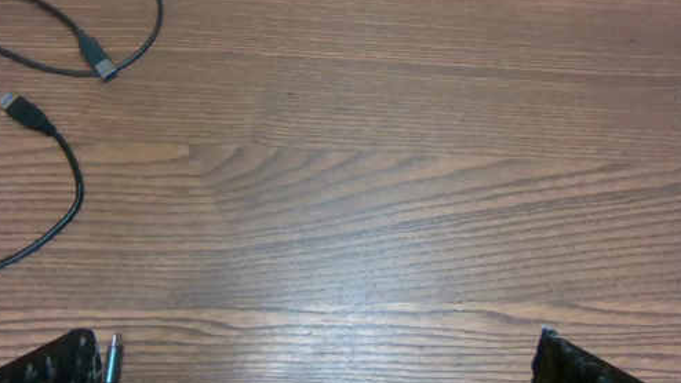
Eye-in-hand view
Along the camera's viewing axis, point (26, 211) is 29.6 centimeters out.
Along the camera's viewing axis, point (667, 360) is 33.9 centimeters out.
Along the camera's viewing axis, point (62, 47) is 34.9 centimeters out.
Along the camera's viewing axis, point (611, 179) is 39.4 centimeters out.
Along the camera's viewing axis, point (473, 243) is 34.7 centimeters out.
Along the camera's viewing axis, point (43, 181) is 30.6 centimeters out.
